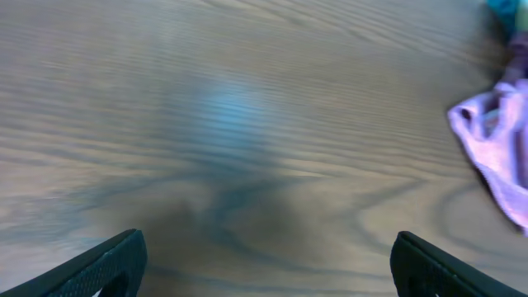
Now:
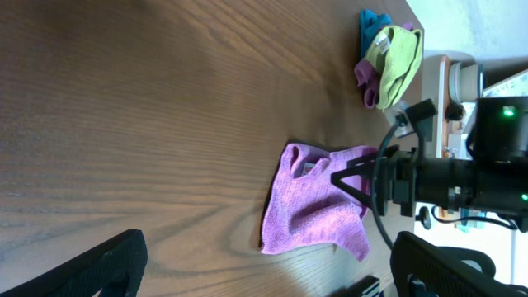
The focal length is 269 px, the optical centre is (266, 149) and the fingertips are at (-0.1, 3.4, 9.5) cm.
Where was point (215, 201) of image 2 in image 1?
[409, 173]
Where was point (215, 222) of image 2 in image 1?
[419, 198]
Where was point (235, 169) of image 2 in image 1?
[417, 142]
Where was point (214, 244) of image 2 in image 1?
[427, 225]
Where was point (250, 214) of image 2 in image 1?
[459, 195]
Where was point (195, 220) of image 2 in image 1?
[394, 192]
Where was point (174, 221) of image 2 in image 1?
[373, 189]
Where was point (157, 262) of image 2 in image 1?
[369, 232]
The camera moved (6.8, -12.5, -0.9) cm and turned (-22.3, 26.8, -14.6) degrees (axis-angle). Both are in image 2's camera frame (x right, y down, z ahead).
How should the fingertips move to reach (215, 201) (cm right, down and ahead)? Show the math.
Match in image 1: (409, 173)
Lens distortion: small
Without the rotation = (409, 173) rotated by (22.3, -26.8, 14.6) degrees = (277, 86)
Parallax in y = 86 − 201 = -115 px
Pixels from centre = 86 − 149 = -63 px
Depth = (focal length × move down − pixels from centre × move ahead) ÷ parallax = (269 × (-12.5) − (-63) × (-0.9)) ÷ (-115) = (-3362.5 − 56.7) ÷ (-115) = -3419.2 ÷ (-115) = 29.7 cm
Right of the camera = (x − centre x) × depth ÷ focal length = (215 − 266) × 29.7 ÷ 269 = -5.6 cm
Down from the camera = (y − centre y) × depth ÷ focal length = (201 − 149) × 29.7 ÷ 269 = 5.7 cm
From the fingertips = (right, down, depth) − fingertips = (-5.6, 5.7, 29.7) − (-0.1, 3.4, 9.5) = (-5.5, 2.3, 20.2) cm
Between the fingers? no
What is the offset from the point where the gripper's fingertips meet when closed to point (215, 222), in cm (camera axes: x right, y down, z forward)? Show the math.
Match in image 1: (419, 198)
Lens distortion: small
Without the rotation = (419, 198) rotated by (22.3, -26.8, 14.6) degrees = (277, 109)
Parallax in y = 109 − 222 = -113 px
Pixels from centre = 109 − 149 = -40 px
Depth = (focal length × move down − pixels from centre × move ahead) ÷ parallax = (269 × (-12.5) − (-40) × (-0.9)) ÷ (-113) = (-3362.5 − 36) ÷ (-113) = -3398.5 ÷ (-113) = 30.1 cm
Right of the camera = (x − centre x) × depth ÷ focal length = (215 − 266) × 30.1 ÷ 269 = -5.7 cm
Down from the camera = (y − centre y) × depth ÷ focal length = (222 − 149) × 30.1 ÷ 269 = 8.2 cm
From the fingertips = (right, down, depth) − fingertips = (-5.7, 8.2, 30.1) − (-0.1, 3.4, 9.5) = (-5.6, 4.8, 20.6) cm
Between the fingers? no
